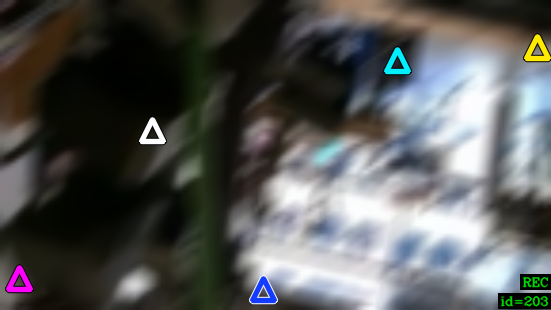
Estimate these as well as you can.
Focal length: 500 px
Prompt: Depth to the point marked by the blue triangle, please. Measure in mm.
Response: 4376 mm.

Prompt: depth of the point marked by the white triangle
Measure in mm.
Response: 206 mm.

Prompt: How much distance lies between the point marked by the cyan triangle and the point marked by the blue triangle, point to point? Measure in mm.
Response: 2589 mm.

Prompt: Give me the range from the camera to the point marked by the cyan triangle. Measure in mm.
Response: 2460 mm.

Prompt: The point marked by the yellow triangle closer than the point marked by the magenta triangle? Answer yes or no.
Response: No.

